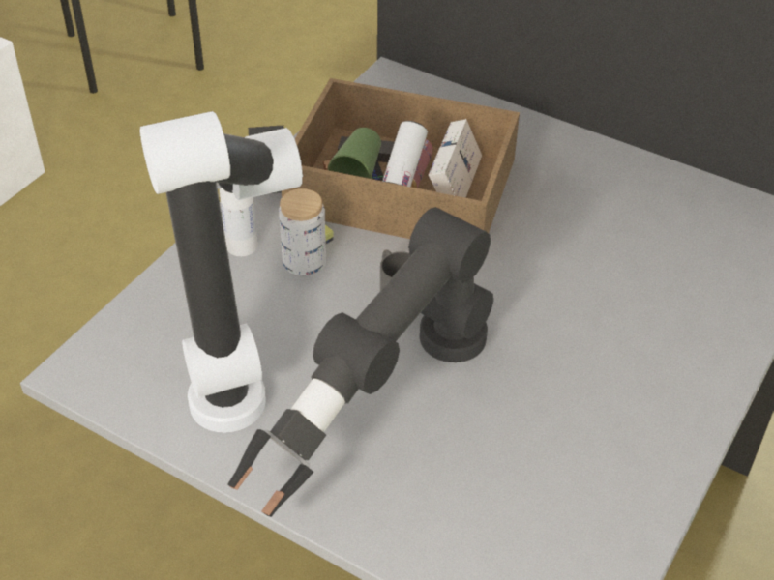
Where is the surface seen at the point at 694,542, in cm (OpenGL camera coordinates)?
(72.5, -59.7, -272.4)

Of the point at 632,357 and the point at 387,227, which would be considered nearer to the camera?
the point at 632,357

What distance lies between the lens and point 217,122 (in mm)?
1612

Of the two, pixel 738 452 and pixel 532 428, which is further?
pixel 738 452

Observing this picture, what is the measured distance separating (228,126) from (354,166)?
165.3cm

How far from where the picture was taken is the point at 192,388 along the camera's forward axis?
1.900 m

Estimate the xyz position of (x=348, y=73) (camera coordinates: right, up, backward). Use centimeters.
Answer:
(-13.5, 76.4, -407.9)

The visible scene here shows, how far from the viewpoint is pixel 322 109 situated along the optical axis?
234.4 cm

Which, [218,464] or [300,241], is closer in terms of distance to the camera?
[218,464]

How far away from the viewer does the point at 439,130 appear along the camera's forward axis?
2384 mm

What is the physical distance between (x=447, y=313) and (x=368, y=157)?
440mm

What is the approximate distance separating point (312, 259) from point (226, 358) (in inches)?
14.51

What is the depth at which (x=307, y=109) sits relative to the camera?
3.925 m

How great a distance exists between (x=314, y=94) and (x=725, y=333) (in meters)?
2.248

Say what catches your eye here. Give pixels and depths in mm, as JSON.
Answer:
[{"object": "can", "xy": [405, 154], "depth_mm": 2172}, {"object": "cup", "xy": [359, 149], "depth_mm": 2223}]

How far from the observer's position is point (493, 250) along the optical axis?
219.5 cm

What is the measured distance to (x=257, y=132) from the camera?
225.2cm

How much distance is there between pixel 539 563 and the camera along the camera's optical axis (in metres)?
1.713
